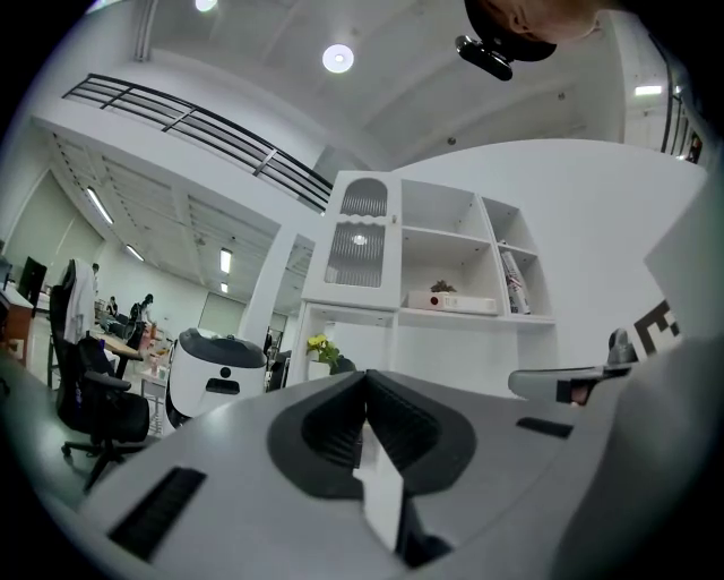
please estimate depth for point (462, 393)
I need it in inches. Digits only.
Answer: 2.7
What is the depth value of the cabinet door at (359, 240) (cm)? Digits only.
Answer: 58.1
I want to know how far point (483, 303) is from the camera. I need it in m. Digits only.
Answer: 0.496
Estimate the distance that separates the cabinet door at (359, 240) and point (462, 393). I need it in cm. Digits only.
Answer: 56.1
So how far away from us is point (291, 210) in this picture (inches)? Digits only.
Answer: 76.0
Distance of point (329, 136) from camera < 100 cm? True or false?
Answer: false
